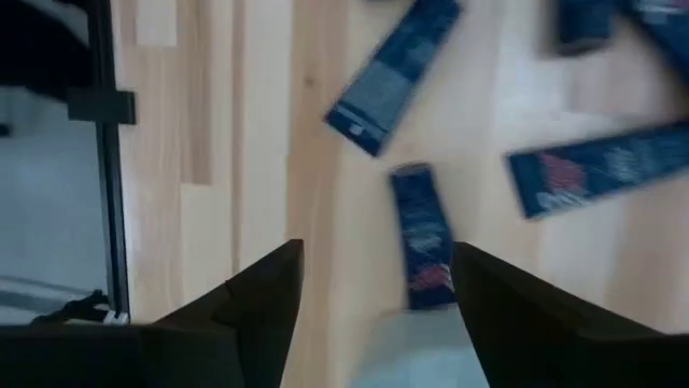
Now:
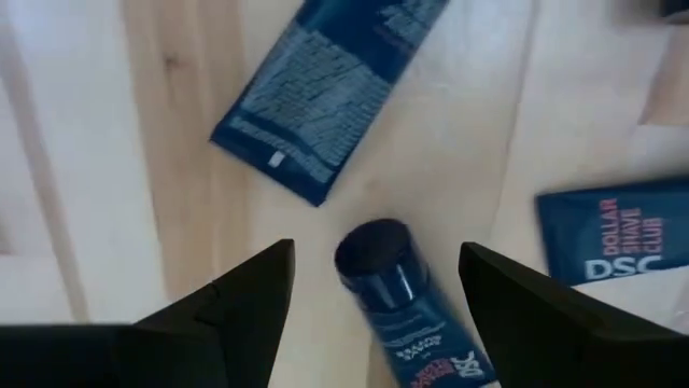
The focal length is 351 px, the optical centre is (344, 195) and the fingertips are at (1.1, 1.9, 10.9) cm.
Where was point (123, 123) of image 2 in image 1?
[281, 111]
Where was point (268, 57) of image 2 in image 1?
[359, 75]
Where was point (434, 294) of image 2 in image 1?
[438, 205]
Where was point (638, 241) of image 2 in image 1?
[572, 181]
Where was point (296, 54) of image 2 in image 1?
[372, 73]
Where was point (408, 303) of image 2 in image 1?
[422, 203]
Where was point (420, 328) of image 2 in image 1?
[427, 221]
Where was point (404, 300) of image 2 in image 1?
[419, 201]
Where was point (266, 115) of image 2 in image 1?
[355, 105]
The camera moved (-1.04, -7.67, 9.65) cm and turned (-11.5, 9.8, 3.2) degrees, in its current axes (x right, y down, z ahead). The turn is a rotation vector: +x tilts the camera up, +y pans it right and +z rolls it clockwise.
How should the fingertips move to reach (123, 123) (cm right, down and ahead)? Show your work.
Match in image 1: (281, 111)
Lens distortion: small
Corrected for the turn = (281, 111) rotated by (11.5, -9.8, -3.2) degrees = (202, 31)
Parallax in y = 31 − 123 = -92 px
Pixels from centre = 31 − 195 = -164 px
Depth = (focal length × move down − pixels from centre × move ahead) ÷ parallax = (351 × (-7.67) − (-164) × 9.65) ÷ (-92) = (-2692.17 − (-1582.6)) ÷ (-92) = -1109.57 ÷ (-92) = 12.1 cm
Right of the camera = (x − centre x) × depth ÷ focal length = (123 − 344) × 12.1 ÷ 351 = -7.6 cm
Down from the camera = (y − centre y) × depth ÷ focal length = (123 − 195) × 12.1 ÷ 351 = -2.5 cm
From the fingertips = (right, down, depth) − fingertips = (-7.6, -2.5, 12.1) − (1.1, 1.9, 10.9) = (-8.7, -4.4, 1.2) cm
If I closed now, would that point be between the fingertips? no
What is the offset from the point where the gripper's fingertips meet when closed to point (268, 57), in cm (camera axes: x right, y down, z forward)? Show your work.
Match in image 1: (359, 75)
Lens distortion: small
Corrected for the turn = (359, 75) rotated by (11.5, -9.8, -3.2) degrees = (287, -11)
Parallax in y = -11 − 57 = -68 px
Pixels from centre = -11 − 195 = -206 px
Depth = (focal length × move down − pixels from centre × move ahead) ÷ parallax = (351 × (-7.67) − (-206) × 9.65) ÷ (-68) = (-2692.17 − (-1987.9)) ÷ (-68) = -704.27 ÷ (-68) = 10.4 cm
Right of the camera = (x − centre x) × depth ÷ focal length = (268 − 344) × 10.4 ÷ 351 = -2.3 cm
Down from the camera = (y − centre y) × depth ÷ focal length = (57 − 195) × 10.4 ÷ 351 = -4.1 cm
From the fingertips = (right, down, depth) − fingertips = (-2.3, -4.1, 10.4) − (1.1, 1.9, 10.9) = (-3.4, -6.0, -0.5) cm
If I closed now, would that point be between the fingertips? no
